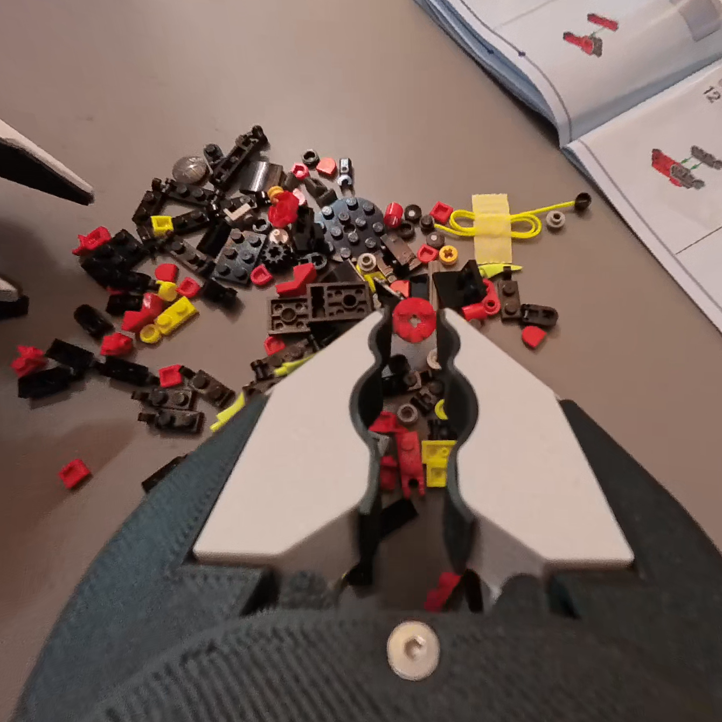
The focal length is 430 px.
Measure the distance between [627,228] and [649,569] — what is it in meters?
0.161

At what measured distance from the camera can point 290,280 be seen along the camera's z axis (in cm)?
18.9

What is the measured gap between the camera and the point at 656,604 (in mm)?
54

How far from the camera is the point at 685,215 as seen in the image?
16.8 cm

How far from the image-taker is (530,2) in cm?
20.0

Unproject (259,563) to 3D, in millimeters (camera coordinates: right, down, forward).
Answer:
(-14, 29, 66)

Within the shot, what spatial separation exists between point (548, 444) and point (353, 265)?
12.0cm

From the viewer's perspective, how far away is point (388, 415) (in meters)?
0.163

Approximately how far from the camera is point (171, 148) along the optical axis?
219 millimetres

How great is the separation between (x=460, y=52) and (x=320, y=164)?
3.78 inches

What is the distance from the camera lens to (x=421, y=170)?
0.640ft

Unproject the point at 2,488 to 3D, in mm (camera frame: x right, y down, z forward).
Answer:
(-131, 47, 183)

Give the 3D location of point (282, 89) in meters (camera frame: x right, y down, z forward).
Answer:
(-0.037, -0.136, 0.220)

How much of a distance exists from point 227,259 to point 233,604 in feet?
0.516

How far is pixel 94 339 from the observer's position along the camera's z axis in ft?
0.640

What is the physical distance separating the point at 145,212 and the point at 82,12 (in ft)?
0.478

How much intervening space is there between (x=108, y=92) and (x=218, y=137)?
0.067 metres

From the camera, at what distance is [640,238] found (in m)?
0.168
